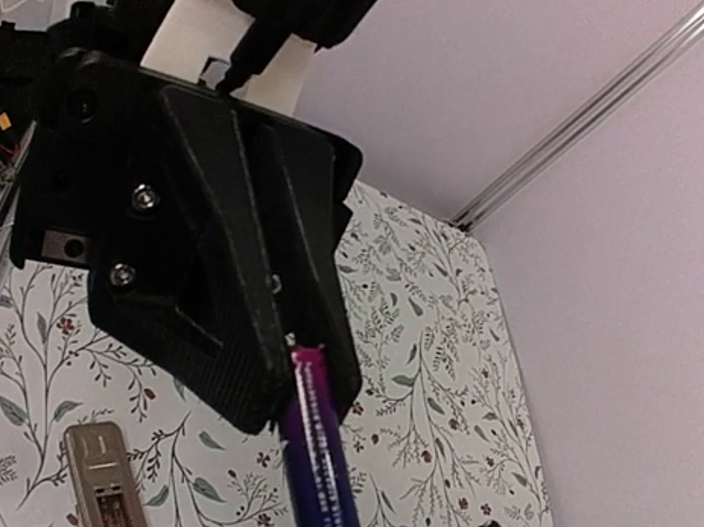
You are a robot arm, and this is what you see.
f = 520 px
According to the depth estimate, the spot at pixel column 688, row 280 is 59.2 cm from the camera.
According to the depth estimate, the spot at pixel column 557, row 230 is 81.1 cm from the camera.
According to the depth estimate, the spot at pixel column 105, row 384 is 40.2 cm from the camera.
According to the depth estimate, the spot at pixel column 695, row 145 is 62.9 cm from the camera.
